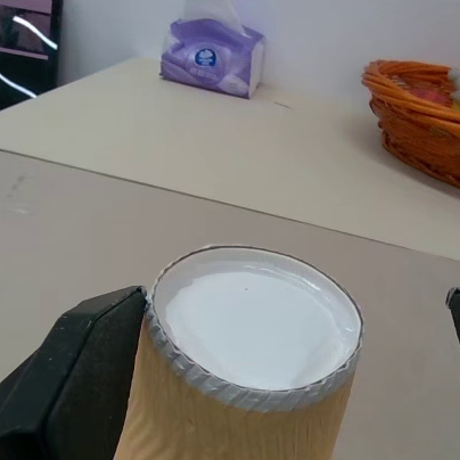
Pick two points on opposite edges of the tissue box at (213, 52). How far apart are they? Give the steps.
Physical size ≈ 8.5 cm
Edges: (206, 87), (221, 22)
Apparent size = √((221 − 206)² + (87 − 22)²) = 67 px
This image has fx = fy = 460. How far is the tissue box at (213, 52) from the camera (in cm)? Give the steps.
Distance = focal length × physical size ÷ apparent size = 460 × 8.5 ÷ 67 = 58.4 cm
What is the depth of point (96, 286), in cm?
22.8
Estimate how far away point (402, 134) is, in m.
0.461
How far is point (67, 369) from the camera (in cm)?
6.5
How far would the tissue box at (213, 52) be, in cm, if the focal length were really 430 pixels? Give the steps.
Distance = focal length × physical size ÷ apparent size = 430 × 8.5 ÷ 67 = 54.6 cm
